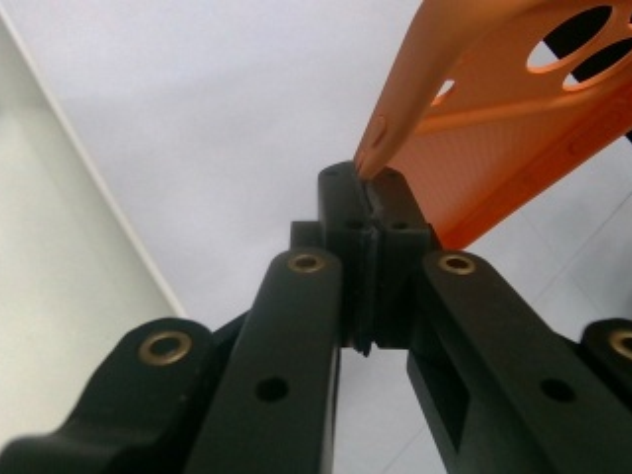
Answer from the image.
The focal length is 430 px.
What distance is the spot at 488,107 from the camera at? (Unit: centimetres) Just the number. 12.1
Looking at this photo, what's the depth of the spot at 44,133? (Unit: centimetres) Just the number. 25.1
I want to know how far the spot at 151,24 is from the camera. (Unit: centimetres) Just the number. 31.3
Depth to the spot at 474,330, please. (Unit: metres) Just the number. 0.062
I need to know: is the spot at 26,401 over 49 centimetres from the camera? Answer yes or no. No.
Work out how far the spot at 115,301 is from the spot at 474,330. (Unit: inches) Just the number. 8.4
